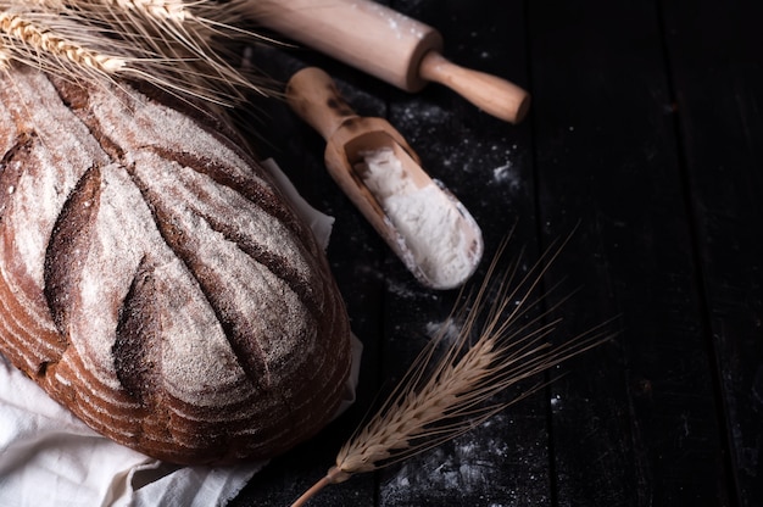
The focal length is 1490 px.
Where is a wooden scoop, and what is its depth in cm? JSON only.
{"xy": [408, 182], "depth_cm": 86.0}
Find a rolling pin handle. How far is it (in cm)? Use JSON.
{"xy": [478, 88], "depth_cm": 89.0}
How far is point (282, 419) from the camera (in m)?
0.74
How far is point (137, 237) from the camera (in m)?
0.72
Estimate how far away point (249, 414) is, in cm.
72.5
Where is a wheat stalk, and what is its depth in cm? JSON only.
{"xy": [463, 373], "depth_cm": 76.5}
